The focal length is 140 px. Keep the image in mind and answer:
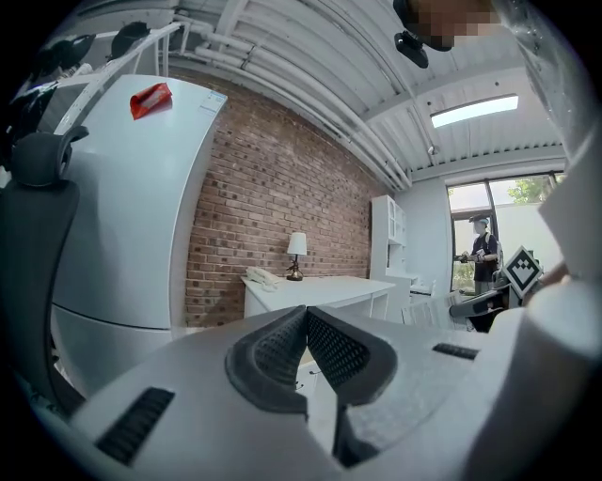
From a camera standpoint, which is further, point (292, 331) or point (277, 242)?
point (277, 242)

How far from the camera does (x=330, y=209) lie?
153.5 cm

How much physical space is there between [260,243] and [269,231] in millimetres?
124

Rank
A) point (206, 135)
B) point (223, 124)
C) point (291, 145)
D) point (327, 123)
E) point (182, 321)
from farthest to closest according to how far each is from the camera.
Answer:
point (327, 123) > point (291, 145) > point (223, 124) > point (182, 321) > point (206, 135)

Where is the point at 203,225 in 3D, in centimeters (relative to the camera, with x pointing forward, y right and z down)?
(82.8, -65.7, -8.6)

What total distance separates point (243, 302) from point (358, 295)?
812 millimetres

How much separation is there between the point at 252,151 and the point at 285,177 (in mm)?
355

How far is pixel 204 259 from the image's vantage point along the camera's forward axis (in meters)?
0.83

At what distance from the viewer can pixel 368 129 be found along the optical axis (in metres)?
1.36

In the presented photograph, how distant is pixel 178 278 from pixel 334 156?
6.247 ft

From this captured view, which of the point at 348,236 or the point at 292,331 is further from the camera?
the point at 348,236

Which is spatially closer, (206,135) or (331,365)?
(331,365)

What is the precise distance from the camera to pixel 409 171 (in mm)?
2387

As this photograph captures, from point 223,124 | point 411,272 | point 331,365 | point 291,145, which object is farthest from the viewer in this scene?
point 411,272

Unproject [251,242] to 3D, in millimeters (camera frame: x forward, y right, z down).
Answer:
(1024, -382, 29)

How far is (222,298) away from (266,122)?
60.91 inches

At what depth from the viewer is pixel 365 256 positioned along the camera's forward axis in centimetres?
194.2

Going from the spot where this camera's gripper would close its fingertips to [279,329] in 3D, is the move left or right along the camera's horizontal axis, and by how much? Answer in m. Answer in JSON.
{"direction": "left", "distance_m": 0.022}

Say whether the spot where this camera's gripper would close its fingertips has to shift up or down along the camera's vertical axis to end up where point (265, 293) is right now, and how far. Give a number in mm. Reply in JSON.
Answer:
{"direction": "down", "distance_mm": 216}

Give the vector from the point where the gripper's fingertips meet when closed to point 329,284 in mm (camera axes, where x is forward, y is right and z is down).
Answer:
(962, 202, 302)

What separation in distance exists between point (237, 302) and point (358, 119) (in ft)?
7.06

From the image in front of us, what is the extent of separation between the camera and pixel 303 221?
1.31 metres

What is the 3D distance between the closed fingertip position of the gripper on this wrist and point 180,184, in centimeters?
45.5

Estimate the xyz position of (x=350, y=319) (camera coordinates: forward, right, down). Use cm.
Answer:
(8.3, 3.1, 5.3)

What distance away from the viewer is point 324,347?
3.20 inches

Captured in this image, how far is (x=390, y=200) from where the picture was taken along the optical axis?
73.85 inches

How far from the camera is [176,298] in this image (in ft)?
1.34
